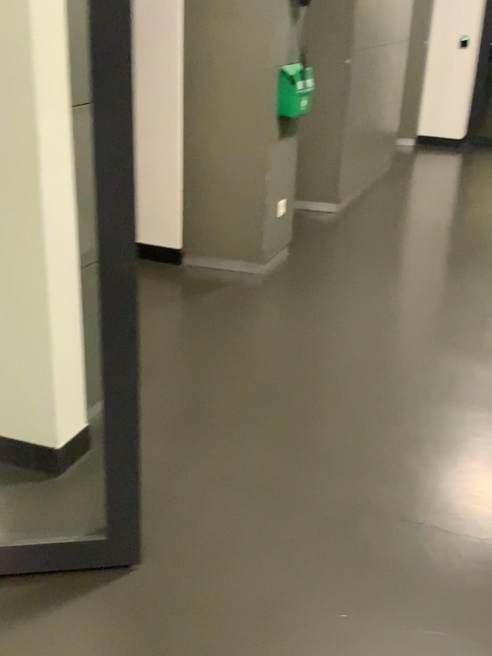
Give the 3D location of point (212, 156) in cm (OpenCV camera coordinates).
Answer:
(-18, -91, 438)

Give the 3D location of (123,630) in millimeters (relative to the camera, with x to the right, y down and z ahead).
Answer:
(-297, 736, 1978)

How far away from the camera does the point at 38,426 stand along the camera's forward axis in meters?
2.62

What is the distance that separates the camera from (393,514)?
8.10 feet

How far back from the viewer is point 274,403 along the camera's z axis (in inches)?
123

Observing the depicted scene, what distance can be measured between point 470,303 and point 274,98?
1482 mm

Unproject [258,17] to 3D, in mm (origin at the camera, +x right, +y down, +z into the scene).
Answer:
(63, -1521, 4059)

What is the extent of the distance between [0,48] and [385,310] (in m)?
2.44

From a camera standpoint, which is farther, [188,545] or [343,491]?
[343,491]

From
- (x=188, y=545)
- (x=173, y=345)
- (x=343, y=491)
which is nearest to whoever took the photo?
(x=188, y=545)

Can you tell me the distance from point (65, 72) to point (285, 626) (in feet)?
5.21

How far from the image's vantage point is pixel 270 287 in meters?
4.38

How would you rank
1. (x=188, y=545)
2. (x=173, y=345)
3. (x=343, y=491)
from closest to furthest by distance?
(x=188, y=545)
(x=343, y=491)
(x=173, y=345)

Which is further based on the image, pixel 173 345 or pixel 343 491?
pixel 173 345

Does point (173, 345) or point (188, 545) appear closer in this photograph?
point (188, 545)

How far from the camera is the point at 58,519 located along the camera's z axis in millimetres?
2397

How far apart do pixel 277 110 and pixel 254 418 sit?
2082 mm

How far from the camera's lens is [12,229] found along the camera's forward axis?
234cm

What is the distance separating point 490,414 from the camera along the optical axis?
3.09 meters

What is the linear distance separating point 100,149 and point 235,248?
270 cm

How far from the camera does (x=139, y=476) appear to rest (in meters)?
2.58

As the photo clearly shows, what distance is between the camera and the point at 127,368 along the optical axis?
6.48 ft

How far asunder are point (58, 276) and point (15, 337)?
0.74 ft
